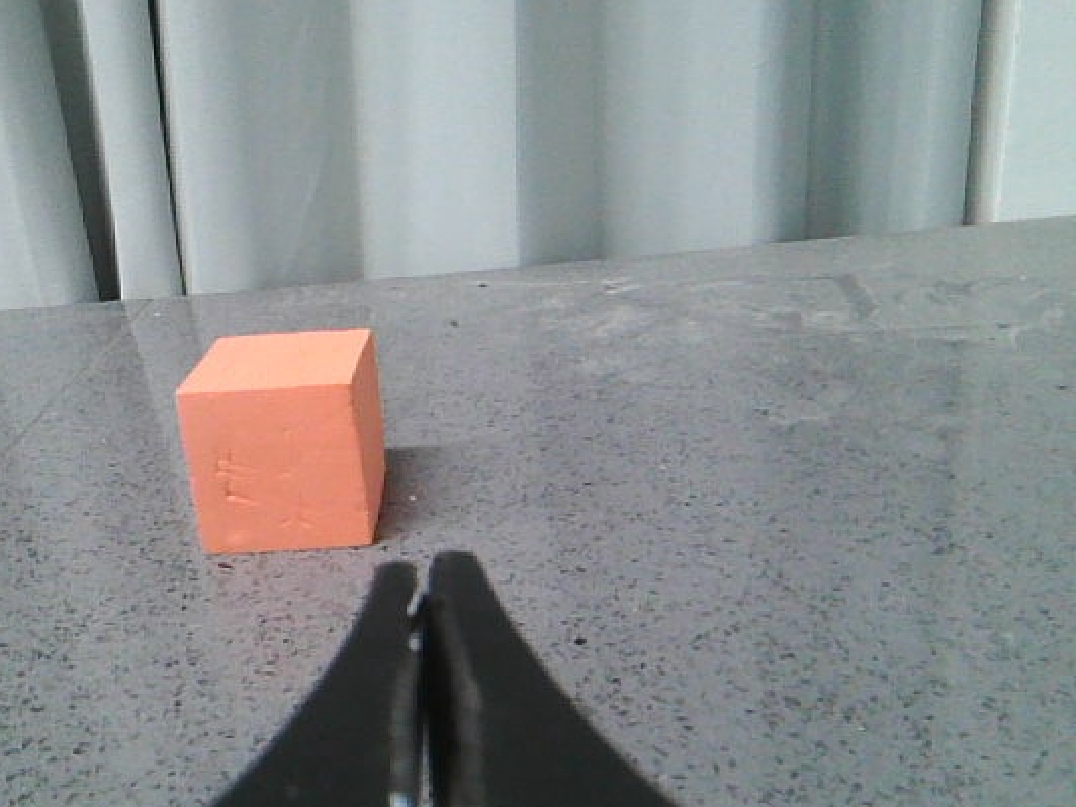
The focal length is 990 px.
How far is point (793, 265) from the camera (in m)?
0.615
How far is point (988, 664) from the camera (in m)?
0.262
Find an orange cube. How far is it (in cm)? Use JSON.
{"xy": [278, 409], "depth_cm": 32.9}
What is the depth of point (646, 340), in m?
0.515
